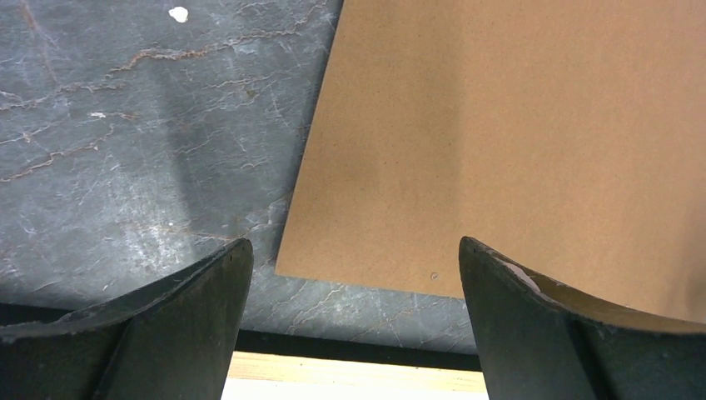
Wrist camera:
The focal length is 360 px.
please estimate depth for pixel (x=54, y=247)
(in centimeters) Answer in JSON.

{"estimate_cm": 15.5}

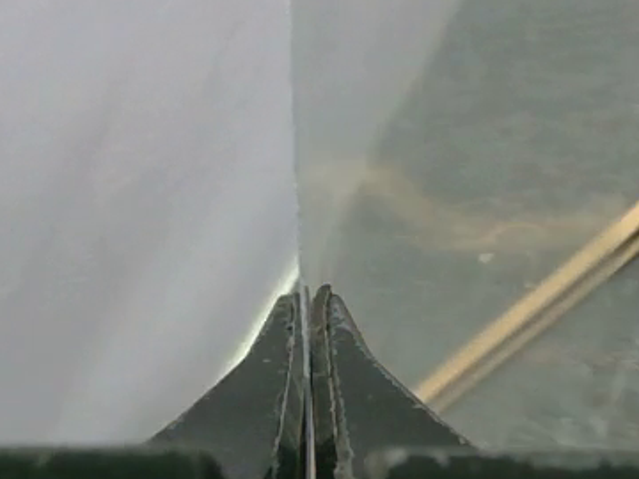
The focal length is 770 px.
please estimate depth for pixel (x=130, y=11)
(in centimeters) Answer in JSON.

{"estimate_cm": 65.2}

